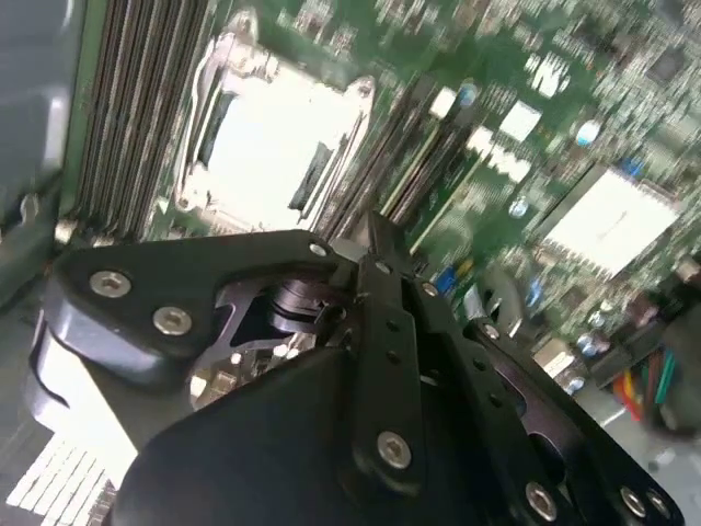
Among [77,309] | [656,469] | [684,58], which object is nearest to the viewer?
[77,309]

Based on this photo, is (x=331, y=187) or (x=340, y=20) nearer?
(x=340, y=20)

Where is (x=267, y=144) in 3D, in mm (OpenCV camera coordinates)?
(-37, -53, 198)

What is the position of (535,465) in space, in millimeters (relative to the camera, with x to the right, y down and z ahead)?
(32, 35, 74)

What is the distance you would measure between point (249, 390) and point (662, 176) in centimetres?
21.1

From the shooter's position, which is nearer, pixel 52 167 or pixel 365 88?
pixel 365 88

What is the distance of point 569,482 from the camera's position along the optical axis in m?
0.091

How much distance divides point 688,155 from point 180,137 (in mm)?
233

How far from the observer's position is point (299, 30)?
17.7cm

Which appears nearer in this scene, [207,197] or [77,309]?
[77,309]

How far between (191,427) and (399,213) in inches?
6.66

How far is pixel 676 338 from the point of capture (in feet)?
0.672

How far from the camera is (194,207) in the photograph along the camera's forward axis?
22.8cm

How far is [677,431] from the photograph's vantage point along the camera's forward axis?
0.660 ft

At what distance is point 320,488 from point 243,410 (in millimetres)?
17

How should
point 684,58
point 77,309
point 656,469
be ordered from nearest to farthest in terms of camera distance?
point 77,309
point 684,58
point 656,469

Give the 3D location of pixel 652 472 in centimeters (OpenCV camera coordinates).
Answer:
(15.3, 10.7, 21.6)

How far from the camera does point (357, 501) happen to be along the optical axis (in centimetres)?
6.1

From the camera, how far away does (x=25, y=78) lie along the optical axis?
17.2 centimetres

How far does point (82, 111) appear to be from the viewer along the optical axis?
0.204 metres

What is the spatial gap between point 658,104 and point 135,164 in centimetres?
24.0

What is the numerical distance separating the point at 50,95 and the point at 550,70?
0.217m

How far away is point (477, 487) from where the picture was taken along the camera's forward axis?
7.1 centimetres
